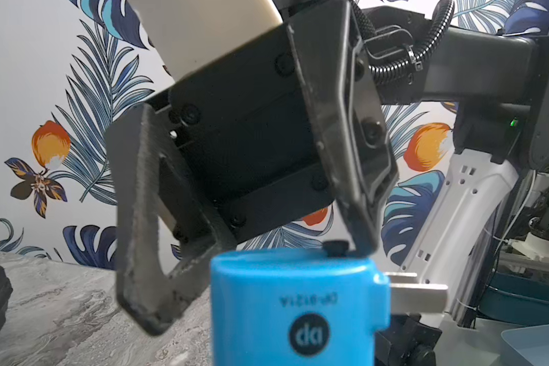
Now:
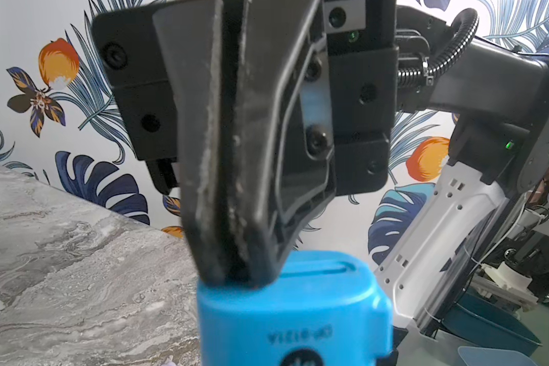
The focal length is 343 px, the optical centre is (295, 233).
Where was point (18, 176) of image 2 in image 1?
[31, 260]
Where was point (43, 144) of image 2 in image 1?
[49, 223]
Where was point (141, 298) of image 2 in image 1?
[164, 353]
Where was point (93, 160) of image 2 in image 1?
[99, 227]
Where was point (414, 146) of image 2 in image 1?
[408, 137]
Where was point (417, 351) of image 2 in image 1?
[458, 346]
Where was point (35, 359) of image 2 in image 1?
out of view
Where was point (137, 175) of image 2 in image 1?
hidden
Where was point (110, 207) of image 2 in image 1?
hidden
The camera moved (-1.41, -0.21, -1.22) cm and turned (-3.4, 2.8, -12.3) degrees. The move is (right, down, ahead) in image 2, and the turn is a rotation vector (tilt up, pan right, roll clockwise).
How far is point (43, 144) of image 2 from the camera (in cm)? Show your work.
Match in image 1: (49, 223)
Lens distortion: small, but non-square pixels can throw off triangulation
Depth by eye ≈ 69.4 cm
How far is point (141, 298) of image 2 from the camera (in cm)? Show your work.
Match in image 1: (164, 353)
Lens distortion: small, but non-square pixels can throw off triangulation
Depth by eye ≈ 50.6 cm
